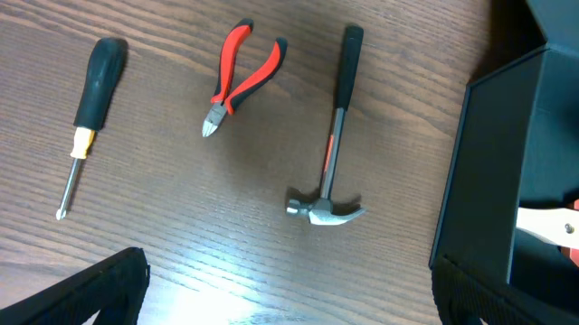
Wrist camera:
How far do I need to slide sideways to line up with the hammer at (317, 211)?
right 2.2cm

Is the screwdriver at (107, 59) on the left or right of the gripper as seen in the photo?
left

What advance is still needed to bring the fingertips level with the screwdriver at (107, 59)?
17.5cm

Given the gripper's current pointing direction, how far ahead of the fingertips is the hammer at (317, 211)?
13.1cm

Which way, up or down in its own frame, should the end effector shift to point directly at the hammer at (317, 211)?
down

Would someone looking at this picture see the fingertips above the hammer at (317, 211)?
no

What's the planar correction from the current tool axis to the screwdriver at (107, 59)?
left 14.8cm, up 4.4cm

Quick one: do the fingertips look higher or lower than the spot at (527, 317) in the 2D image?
higher

